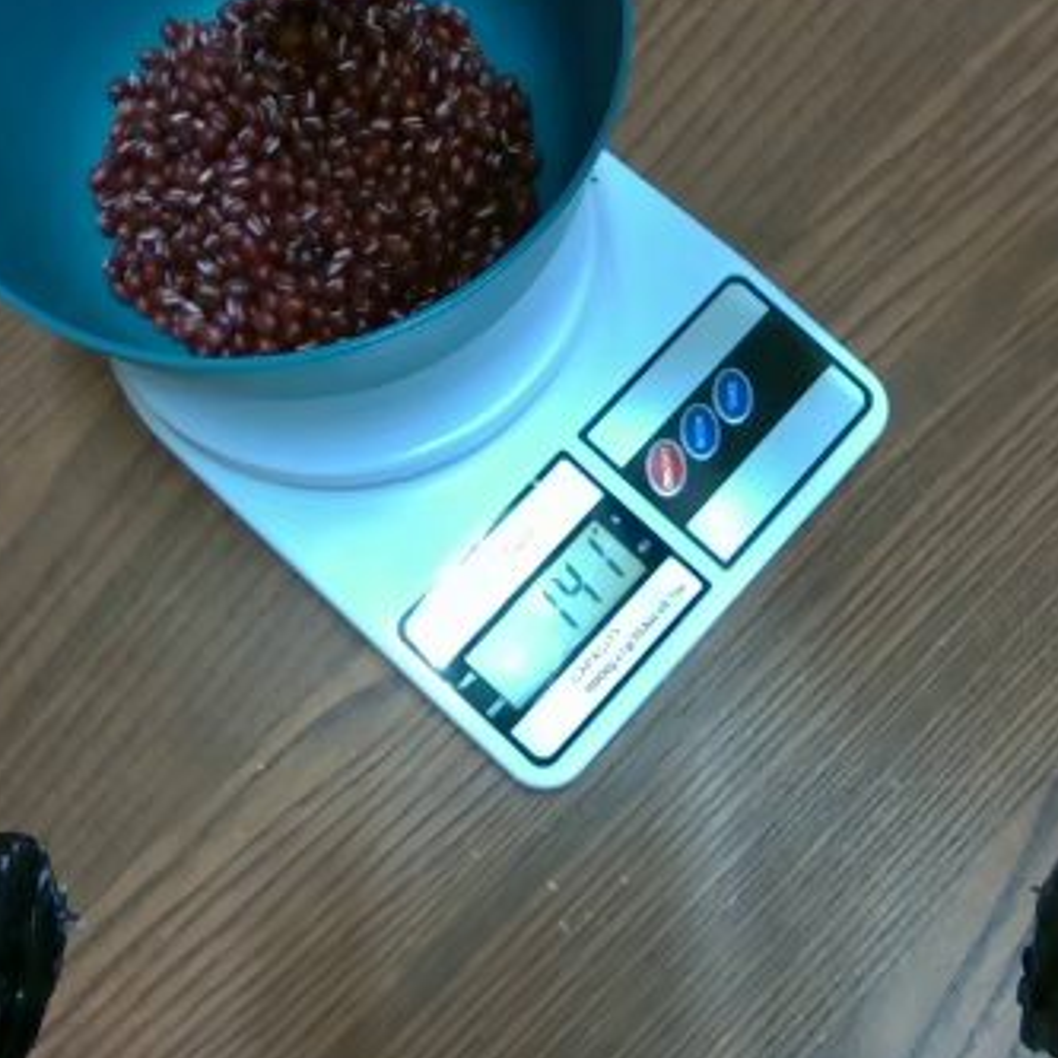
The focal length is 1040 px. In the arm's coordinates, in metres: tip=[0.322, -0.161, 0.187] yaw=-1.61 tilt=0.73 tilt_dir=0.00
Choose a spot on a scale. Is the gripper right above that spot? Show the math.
Scale: pixel (535, 506)
Spot straight below the gripper: (583, 844)
Error right in the image ≈ -0.013 m
Error up in the image ≈ 0.089 m
Image right, in the arm's axes = (cos(yaw), sin(yaw)) = (cos(-1.61), sin(-1.61)) = (-0.039, -0.999)
Image up, in the arm's axes = (-sin(yaw), cos(yaw)) = (0.999, -0.039)
Move = error right * image right + error up * image up = -0.013 * (-0.039, -0.999) + 0.089 * (0.999, -0.039) = (0.089, 0.010) m
Target = tip + move = (0.322, -0.161) + (0.089, 0.010) = (0.411, -0.151) m
Length of the move = sqrt(0.089^2 + 0.010^2) = 0.090 m
Lined up (within 0.02 m)? 0.090 >= 0.02, so no
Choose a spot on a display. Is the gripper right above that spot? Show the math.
Display: pixel (592, 573)
Spot straight below the gripper: (583, 844)
Error right in the image ≈ 0.002 m
Error up in the image ≈ 0.071 m
Image right, in the arm's axes = (cos(yaw), sin(yaw)) = (cos(-1.61), sin(-1.61)) = (-0.039, -0.999)
Image up, in the arm's axes = (-sin(yaw), cos(yaw)) = (0.999, -0.039)
Move = error right * image right + error up * image up = 0.002 * (-0.039, -0.999) + 0.071 * (0.999, -0.039) = (0.071, -0.005) m
Target = tip + move = (0.322, -0.161) + (0.071, -0.005) = (0.393, -0.166) m
Length of the move = sqrt(0.071^2 + (-0.005)^2) = 0.071 m
Lined up (within 0.02 m)? 0.071 >= 0.02, so no
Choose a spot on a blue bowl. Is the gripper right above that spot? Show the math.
Blue bowl: pixel (20, 30)
Spot straight below the gripper: (583, 844)
Error right in the image ≈ -0.143 m
Error up in the image ≈ 0.199 m
Image right, in the arm's axes = (cos(yaw), sin(yaw)) = (cos(-1.61), sin(-1.61)) = (-0.039, -0.999)
Image up, in the arm's axes = (-sin(yaw), cos(yaw)) = (0.999, -0.039)
Move = error right * image right + error up * image up = -0.143 * (-0.039, -0.999) + 0.199 * (0.999, -0.039) = (0.204, 0.135) m
Target = tip + move = (0.322, -0.161) + (0.204, 0.135) = (0.526, -0.026) m
Length of the move = sqrt(0.204^2 + 0.135^2) = 0.245 m
Lined up (within 0.02 m)? 0.245 >= 0.02, so no
